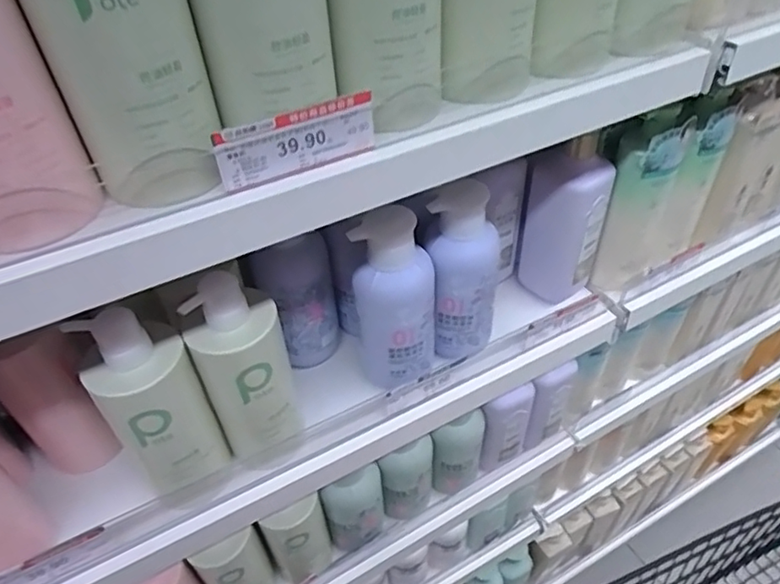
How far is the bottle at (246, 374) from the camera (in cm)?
51.7
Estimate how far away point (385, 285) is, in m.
0.527
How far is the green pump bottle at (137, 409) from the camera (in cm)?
49.2
